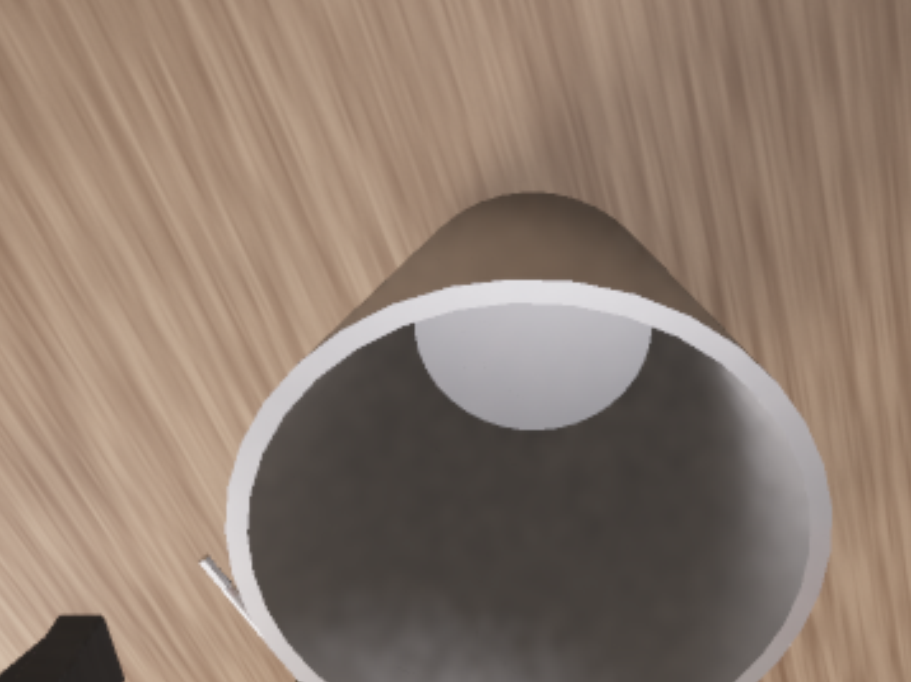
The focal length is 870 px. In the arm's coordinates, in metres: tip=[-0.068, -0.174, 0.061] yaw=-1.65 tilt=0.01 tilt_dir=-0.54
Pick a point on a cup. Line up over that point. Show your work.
Cup: pixel (530, 500)
Spot straight below the gripper: (542, 329)
Gap right in the image ≈ -0.004 m
Gap up in the image ≈ -0.030 m
Image right, in the arm's axes = (cos(yaw), sin(yaw)) = (cos(-1.65), sin(-1.65)) = (-0.079, -0.997)
Image up, in the arm's axes = (-sin(yaw), cos(yaw)) = (0.997, -0.079)
Move = gap right × image right + gap up × image up = -0.004 × (-0.079, -0.997) + (-0.030) × (0.997, -0.079) = (-0.030, 0.006) m
Target = tip + move = (-0.068, -0.174) + (-0.030, 0.006) = (-0.098, -0.168) m
Distance to move = √((-0.030)² + 0.006²) = 0.031 m
Lined up to begin with (within 0.02 m)? 0.031 ≥ 0.02, so no
